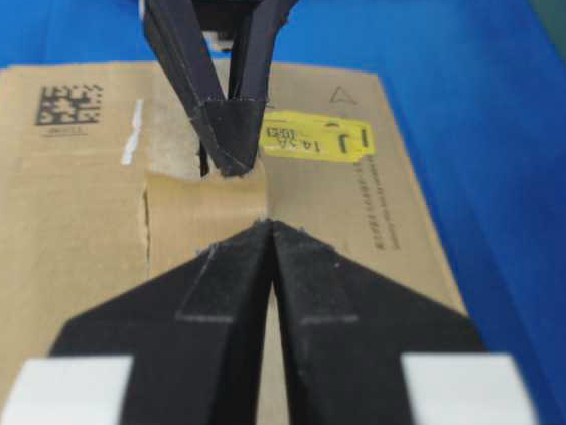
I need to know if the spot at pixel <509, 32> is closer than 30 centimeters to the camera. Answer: No
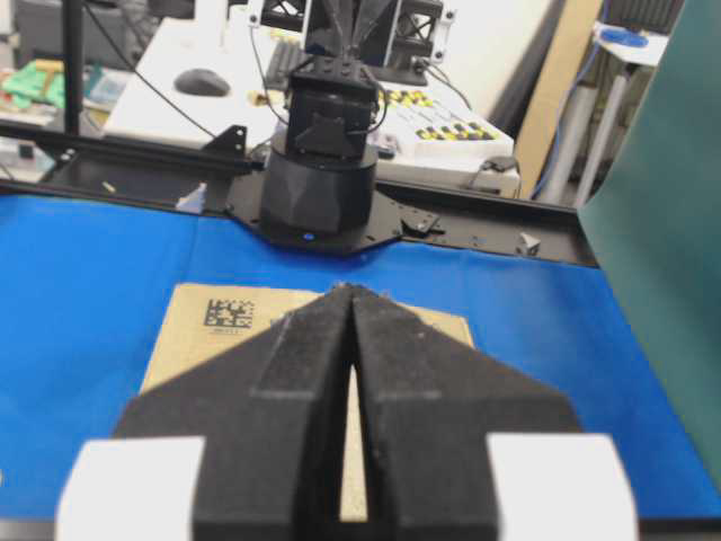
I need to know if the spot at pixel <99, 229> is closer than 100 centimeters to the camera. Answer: Yes
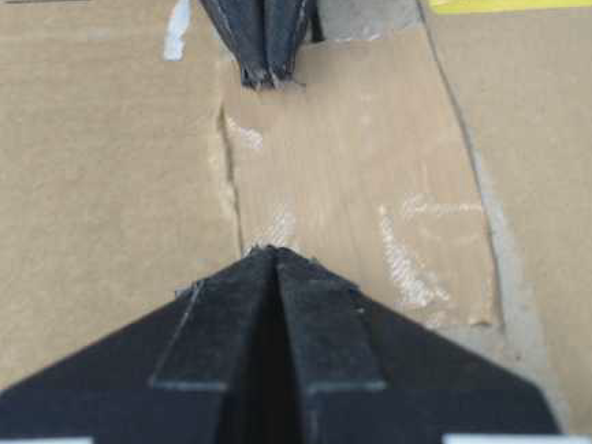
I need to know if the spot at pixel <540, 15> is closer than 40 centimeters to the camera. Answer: Yes
